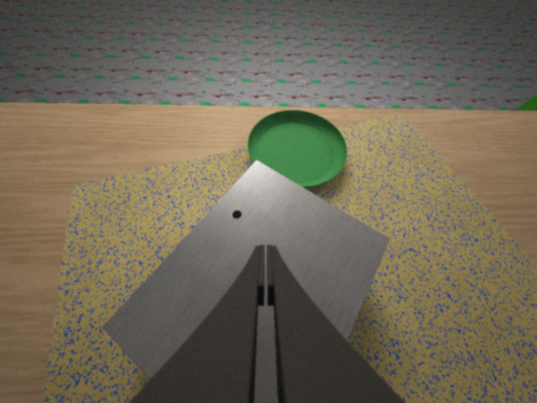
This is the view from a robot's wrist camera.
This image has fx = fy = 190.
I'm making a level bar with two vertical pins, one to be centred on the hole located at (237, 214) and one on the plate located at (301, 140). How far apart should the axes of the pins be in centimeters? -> 16.3
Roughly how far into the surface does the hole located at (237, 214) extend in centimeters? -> 1.2
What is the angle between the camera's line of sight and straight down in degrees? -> 27
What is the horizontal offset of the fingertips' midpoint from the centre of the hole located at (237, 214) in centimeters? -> 5.5
